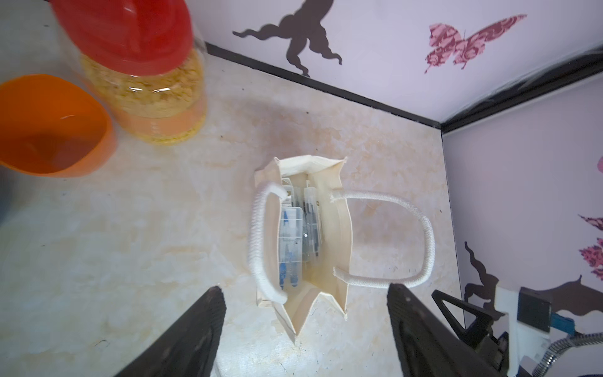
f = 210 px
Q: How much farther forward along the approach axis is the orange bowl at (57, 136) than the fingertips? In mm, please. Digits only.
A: 241
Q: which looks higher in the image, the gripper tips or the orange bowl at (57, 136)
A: the orange bowl at (57, 136)
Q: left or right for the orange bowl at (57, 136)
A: left
